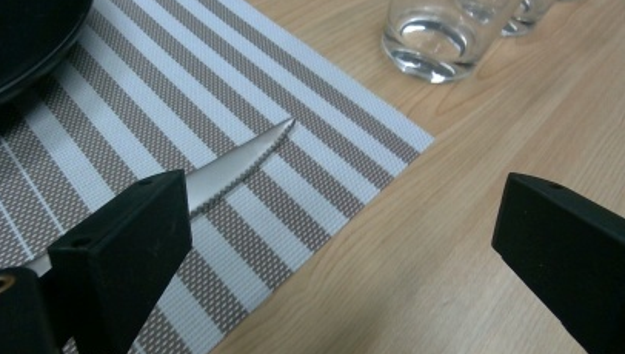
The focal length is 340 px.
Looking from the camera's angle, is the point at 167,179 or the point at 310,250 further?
the point at 310,250

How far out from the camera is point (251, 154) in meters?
0.161

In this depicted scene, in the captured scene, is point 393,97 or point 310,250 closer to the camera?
point 310,250

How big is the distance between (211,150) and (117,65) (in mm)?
83

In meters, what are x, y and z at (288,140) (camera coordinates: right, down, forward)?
(-0.012, -0.019, 0.171)

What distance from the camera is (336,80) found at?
0.653ft

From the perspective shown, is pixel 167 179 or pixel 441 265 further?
pixel 441 265

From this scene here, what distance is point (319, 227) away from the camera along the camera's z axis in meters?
0.148

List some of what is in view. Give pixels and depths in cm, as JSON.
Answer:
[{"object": "black plate", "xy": [22, 26], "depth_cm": 18.4}, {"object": "knife", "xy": [239, 160], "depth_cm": 15.8}, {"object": "striped placemat", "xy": [239, 119], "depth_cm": 17.6}]

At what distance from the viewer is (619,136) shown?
0.652ft

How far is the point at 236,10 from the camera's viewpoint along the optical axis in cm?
22.7

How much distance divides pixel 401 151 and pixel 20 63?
0.194 m

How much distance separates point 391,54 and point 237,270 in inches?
6.28

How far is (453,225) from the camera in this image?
15.6cm

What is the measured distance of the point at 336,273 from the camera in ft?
0.452

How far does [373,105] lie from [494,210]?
0.274ft

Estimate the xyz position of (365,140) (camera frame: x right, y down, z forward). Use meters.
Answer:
(0.028, -0.019, 0.176)

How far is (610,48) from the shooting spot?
24.8 centimetres
